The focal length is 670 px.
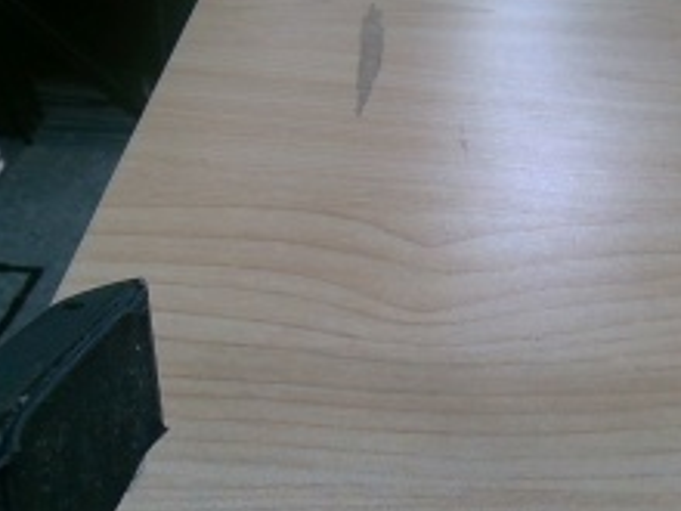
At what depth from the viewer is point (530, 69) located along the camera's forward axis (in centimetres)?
29.3

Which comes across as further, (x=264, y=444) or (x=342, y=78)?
(x=342, y=78)

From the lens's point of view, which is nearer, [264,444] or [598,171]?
[264,444]

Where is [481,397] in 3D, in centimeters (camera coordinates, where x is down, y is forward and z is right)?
(3.5, 16.3, 3.5)

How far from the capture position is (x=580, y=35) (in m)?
0.320

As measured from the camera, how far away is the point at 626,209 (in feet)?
0.724

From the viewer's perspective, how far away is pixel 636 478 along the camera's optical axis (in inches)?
5.75

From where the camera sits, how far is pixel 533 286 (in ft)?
0.633

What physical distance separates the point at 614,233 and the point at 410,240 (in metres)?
0.066

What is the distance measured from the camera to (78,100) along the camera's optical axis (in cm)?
146.3

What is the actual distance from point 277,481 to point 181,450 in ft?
0.078

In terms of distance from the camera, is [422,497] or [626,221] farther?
[626,221]

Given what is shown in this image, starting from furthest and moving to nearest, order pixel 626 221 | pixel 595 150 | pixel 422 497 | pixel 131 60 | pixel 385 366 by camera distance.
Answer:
pixel 131 60, pixel 595 150, pixel 626 221, pixel 385 366, pixel 422 497

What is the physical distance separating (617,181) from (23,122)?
4.564 ft

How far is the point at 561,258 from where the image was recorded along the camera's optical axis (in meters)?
0.202

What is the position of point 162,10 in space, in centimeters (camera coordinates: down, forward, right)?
(-43.9, 126.4, -31.8)

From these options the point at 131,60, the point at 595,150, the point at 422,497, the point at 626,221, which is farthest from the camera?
the point at 131,60

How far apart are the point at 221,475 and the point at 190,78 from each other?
18.2 centimetres

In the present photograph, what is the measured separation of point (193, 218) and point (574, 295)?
0.118 meters

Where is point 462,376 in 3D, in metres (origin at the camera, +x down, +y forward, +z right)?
(0.031, 0.169, 0.031)

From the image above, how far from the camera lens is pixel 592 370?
0.169 metres

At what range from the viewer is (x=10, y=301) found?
3.480 feet

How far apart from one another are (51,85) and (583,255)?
144.6 cm
